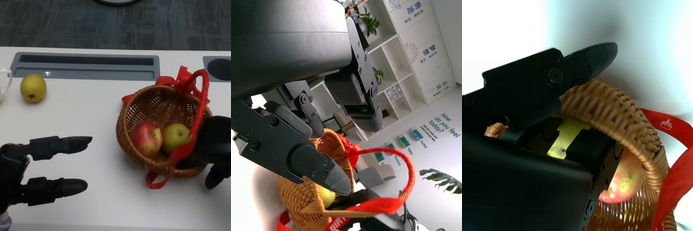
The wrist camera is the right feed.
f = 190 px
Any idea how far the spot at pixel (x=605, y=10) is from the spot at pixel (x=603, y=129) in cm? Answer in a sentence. From the spot at pixel (x=605, y=10) to the spot at pixel (x=603, y=129) it is 9.3 centimetres.
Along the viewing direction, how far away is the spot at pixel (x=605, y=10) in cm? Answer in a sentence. From the lens, the spot at pixel (x=605, y=10) is about 14.3 centimetres away.
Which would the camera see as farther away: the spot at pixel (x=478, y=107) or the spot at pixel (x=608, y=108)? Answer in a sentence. Of the spot at pixel (x=478, y=107) and the spot at pixel (x=608, y=108), the one farther from the camera is the spot at pixel (x=608, y=108).
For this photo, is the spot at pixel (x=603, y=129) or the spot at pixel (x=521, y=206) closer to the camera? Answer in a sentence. Looking at the spot at pixel (x=603, y=129) and the spot at pixel (x=521, y=206), the camera sits closer to the spot at pixel (x=521, y=206).
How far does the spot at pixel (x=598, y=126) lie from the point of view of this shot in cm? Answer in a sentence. The estimated depth of the spot at pixel (x=598, y=126) from the camera is 11.5 centimetres.
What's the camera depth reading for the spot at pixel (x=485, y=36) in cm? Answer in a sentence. The camera is separated from the spot at pixel (x=485, y=36) by 21.7 centimetres.
